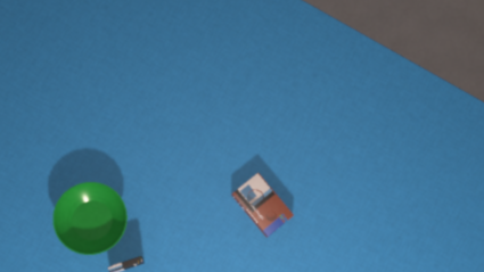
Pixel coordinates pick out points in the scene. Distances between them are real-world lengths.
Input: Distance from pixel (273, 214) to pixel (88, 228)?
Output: ~29 cm
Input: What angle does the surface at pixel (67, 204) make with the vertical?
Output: ~46°
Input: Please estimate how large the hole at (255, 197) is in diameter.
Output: ~3 cm
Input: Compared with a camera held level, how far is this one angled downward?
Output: ~74°
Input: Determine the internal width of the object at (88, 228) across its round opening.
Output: ~11 cm
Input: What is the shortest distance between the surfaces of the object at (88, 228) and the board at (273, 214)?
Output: ~17 cm
